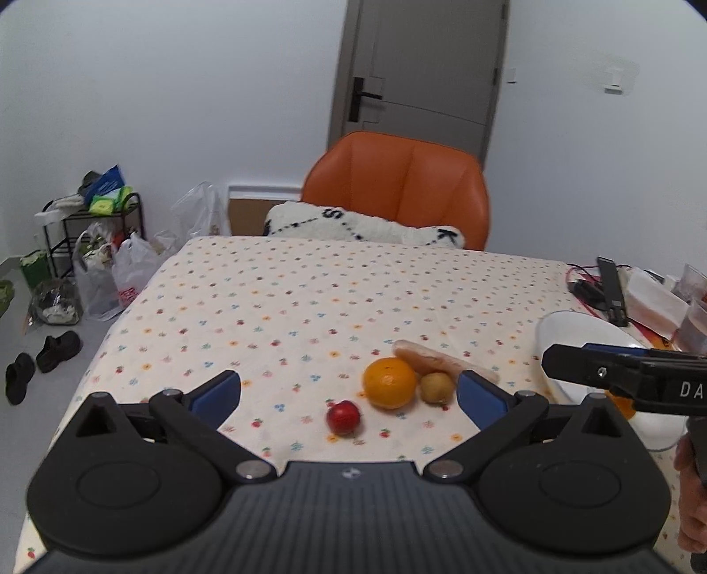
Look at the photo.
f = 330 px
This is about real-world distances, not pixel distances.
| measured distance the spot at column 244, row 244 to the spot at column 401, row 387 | 33.0 cm. |
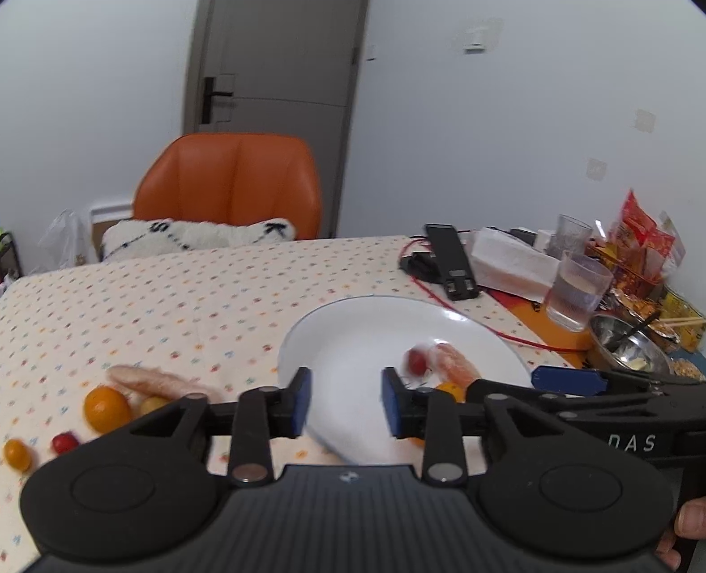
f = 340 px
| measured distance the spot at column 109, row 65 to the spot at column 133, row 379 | 165.1 cm. |
